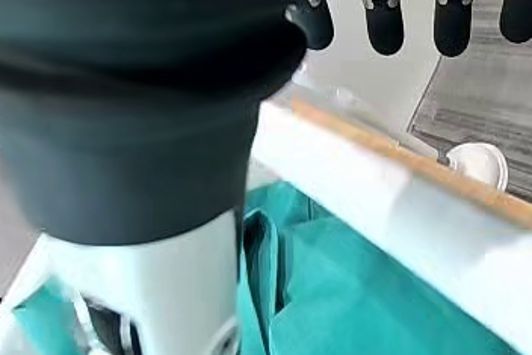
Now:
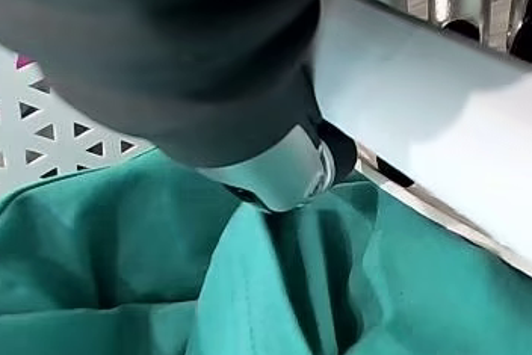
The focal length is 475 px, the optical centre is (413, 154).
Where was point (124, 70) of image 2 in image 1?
on the gripper
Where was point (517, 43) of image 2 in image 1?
on the gripper
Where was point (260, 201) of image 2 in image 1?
on the gripper
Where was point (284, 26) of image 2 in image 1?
on the gripper
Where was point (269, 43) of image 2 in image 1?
on the gripper
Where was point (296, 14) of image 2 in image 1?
on the gripper
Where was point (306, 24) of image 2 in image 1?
on the gripper
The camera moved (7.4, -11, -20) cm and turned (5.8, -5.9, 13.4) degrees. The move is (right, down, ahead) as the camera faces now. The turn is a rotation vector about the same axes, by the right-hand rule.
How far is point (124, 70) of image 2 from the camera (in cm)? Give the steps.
In image 1: it moves with the camera, so can't triangulate
Depth ≈ 5.4 cm
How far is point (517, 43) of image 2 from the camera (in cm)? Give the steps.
In image 1: it moves with the camera, so can't triangulate
Depth ≈ 11.9 cm
